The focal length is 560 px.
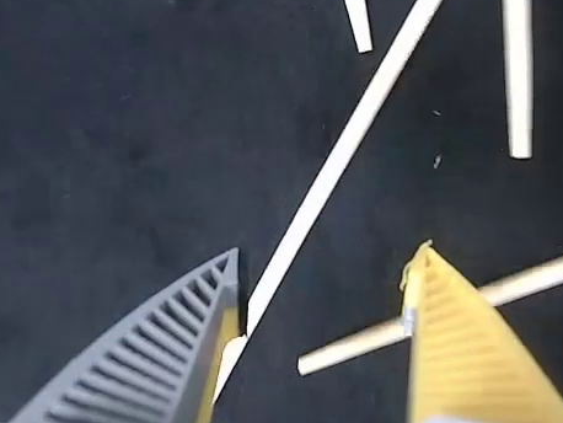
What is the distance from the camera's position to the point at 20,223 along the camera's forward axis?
0.188 meters

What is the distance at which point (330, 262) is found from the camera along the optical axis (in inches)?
7.01

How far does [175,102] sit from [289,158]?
0.130ft

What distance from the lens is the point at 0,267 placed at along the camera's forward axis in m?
0.193

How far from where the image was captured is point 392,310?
0.180 m

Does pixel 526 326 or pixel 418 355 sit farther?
pixel 526 326

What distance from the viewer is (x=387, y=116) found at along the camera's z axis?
0.542 feet

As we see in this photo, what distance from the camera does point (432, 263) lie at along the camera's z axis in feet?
0.400

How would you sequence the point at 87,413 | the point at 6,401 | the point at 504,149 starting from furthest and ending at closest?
the point at 6,401 → the point at 504,149 → the point at 87,413

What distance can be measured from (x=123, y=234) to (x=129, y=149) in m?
0.029

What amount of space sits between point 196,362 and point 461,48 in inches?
4.57

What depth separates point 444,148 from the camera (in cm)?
16.6

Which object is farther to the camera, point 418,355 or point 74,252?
point 74,252

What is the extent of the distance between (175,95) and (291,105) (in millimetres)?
37

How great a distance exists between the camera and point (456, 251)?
17.3 cm

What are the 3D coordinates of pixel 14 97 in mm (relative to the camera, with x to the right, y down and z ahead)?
(-86, -37, 177)

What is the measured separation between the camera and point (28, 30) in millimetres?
172

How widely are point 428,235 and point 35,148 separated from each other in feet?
0.422

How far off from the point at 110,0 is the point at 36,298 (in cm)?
10.3

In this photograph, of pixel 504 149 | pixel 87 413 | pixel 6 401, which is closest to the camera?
pixel 87 413

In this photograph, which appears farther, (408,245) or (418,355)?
(408,245)

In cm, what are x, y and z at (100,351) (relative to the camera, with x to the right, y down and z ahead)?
(-3.1, 2.4, 9.6)

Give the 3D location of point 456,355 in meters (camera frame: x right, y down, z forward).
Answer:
(0.029, 0.024, 0.096)
